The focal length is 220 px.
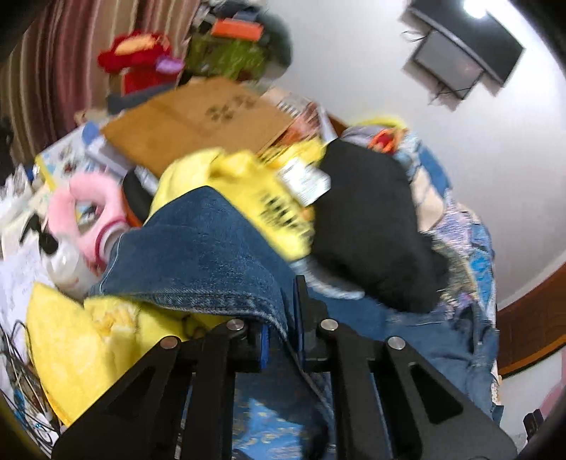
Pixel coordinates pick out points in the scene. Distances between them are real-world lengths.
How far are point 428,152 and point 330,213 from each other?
0.576 metres

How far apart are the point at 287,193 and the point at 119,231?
0.857 ft

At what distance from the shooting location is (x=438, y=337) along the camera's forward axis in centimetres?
22.6

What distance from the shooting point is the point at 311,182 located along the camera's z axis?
0.308 meters

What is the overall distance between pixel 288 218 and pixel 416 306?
0.247 m

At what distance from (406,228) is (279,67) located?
154.5 cm

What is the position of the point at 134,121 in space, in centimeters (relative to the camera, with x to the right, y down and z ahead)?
(-33.2, -23.8, 35.7)

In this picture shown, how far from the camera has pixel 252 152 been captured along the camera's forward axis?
463mm

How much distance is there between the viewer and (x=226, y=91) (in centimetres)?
57.7

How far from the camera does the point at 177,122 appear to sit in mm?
409

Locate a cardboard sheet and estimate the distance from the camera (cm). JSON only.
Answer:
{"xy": [198, 124], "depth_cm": 43.5}

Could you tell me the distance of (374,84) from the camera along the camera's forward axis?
1.075 metres

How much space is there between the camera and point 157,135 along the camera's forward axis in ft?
1.208

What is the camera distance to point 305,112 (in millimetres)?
811

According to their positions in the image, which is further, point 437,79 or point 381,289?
point 437,79

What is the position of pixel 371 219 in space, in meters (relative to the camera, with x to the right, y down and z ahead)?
(0.121, -0.012, 0.281)

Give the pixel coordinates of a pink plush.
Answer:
(92,209)

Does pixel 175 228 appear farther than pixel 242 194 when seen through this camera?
No
